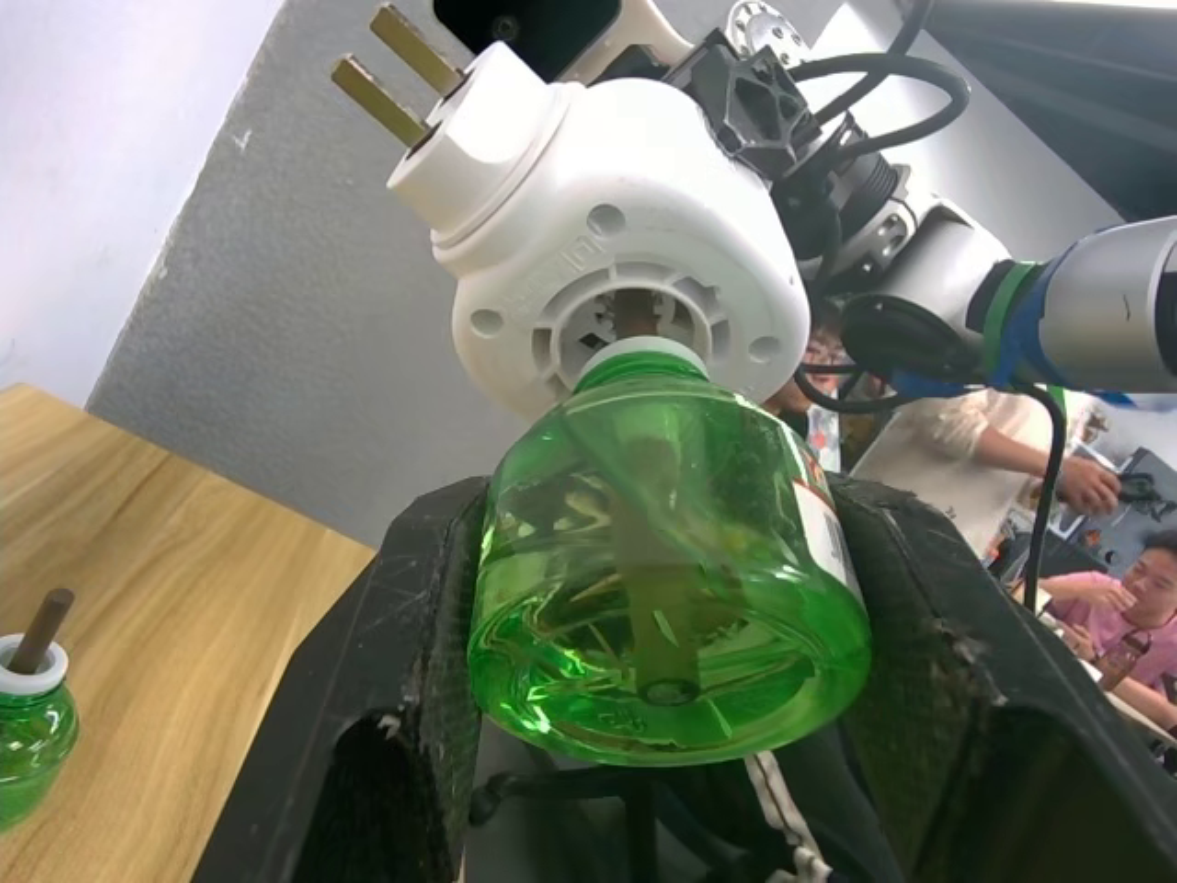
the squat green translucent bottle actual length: 55 mm
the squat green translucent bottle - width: 38 mm
